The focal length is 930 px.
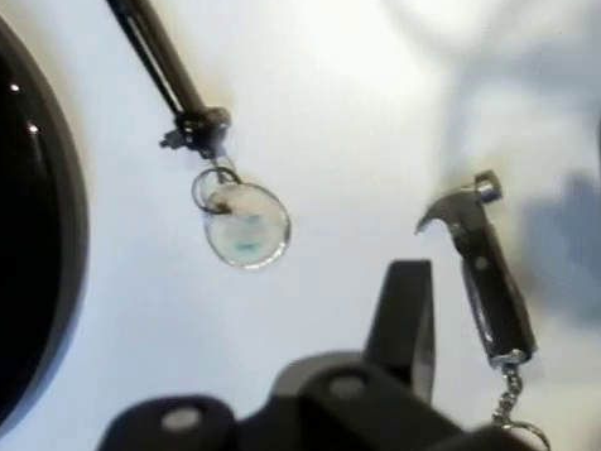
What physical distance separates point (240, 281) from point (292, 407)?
0.773ft

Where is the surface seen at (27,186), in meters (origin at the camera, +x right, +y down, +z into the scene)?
(-0.091, -0.014, 0.348)

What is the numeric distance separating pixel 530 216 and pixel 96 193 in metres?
0.159

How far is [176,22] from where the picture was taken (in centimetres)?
34.3

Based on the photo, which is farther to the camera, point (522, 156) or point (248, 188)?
point (248, 188)

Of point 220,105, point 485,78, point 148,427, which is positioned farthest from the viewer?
point 220,105

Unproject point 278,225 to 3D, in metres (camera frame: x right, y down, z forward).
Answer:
(-0.007, 0.000, 0.351)

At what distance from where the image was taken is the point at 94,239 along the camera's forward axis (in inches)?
14.49

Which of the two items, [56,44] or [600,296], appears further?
[56,44]

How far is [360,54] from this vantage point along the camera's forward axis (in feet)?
1.082

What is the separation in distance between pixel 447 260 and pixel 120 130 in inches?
5.01

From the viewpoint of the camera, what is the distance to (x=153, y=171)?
357mm

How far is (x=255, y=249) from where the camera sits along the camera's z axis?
35.5cm

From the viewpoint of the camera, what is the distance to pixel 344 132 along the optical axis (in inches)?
13.27

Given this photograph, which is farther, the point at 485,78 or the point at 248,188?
the point at 248,188

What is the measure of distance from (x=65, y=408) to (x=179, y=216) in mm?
91

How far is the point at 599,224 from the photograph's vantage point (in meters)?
0.322

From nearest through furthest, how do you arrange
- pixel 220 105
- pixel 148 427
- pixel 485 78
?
pixel 148 427
pixel 485 78
pixel 220 105

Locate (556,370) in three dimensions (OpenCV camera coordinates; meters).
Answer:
(0.095, 0.055, 0.338)

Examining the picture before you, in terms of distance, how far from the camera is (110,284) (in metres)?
0.371

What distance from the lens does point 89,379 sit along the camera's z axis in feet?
1.254

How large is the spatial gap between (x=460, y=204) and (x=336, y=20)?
0.078 metres

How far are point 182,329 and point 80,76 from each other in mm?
99
